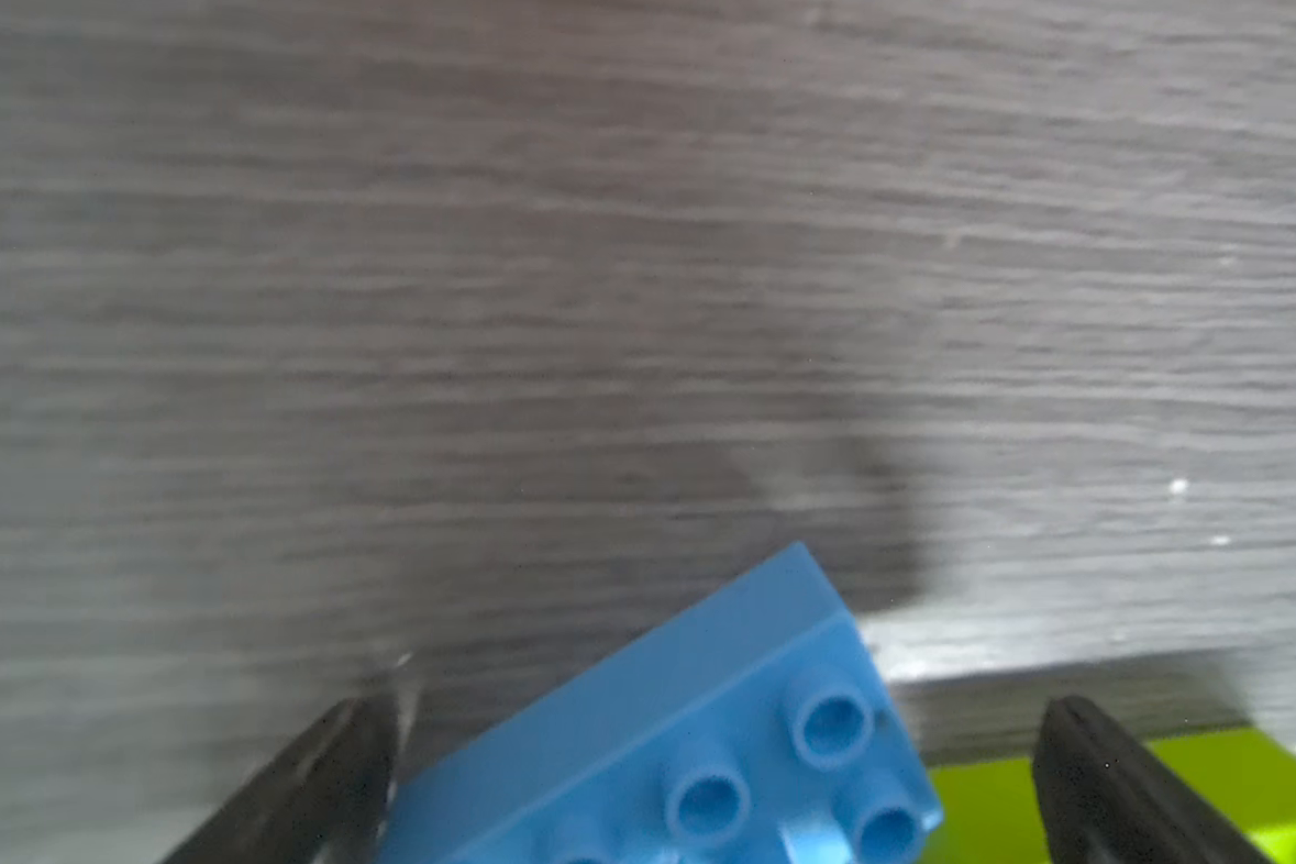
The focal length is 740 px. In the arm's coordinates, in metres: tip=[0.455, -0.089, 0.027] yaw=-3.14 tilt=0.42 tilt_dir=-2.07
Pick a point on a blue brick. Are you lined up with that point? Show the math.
Blue brick: at (652, 837)
Where the gripper would land: (699, 744)
Error right in the image ≈ -0.008 m
Error up in the image ≈ -0.004 m
Image right, in the arm's axes = (cos(yaw), sin(yaw)) = (cos(-3.14), sin(-3.14)) = (-1.000, -0.002)
Image up, in the arm's axes = (-sin(yaw), cos(yaw)) = (0.002, -1.000)
Move = error right * image right + error up * image up = -0.008 * (-1.000, -0.002) + (-0.004) * (0.002, -1.000) = (0.008, 0.004) m
New position = tip + move = (0.455, -0.089) + (0.008, 0.004) = (0.463, -0.085) m
Length of the move = sqrt(0.008^2 + 0.004^2) = 0.009 m
Lined up (within 0.02 m)? 0.009 < 0.02, so yes
